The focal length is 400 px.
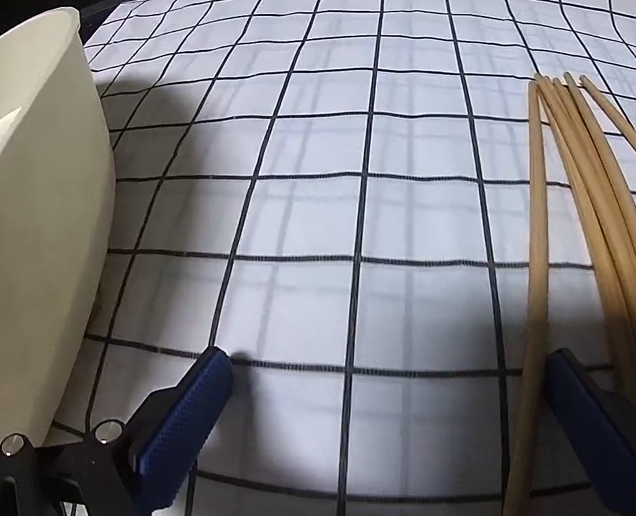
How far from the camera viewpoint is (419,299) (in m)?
0.124

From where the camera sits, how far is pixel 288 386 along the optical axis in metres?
0.117

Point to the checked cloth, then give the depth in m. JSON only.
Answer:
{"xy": [325, 120], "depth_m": 0.175}

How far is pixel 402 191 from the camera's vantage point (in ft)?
0.486

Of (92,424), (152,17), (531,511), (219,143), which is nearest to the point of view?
(531,511)

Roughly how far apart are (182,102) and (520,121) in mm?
180

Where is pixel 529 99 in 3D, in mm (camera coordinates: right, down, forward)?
(104, -80, 165)

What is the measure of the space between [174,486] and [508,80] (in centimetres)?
22.2

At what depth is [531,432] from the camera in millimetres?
95

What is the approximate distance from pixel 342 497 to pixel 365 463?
1.2 cm

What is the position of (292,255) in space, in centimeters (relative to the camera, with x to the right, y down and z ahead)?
(-0.9, -0.1, 14.1)

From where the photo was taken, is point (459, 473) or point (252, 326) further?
point (252, 326)

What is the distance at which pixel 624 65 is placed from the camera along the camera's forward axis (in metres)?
0.178

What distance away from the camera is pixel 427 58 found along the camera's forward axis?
0.632 feet

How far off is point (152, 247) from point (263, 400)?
0.080 metres

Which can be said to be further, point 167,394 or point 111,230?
point 111,230

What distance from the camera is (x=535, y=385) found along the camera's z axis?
102 millimetres

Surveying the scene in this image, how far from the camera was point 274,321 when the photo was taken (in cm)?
12.9

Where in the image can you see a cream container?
[17,248]
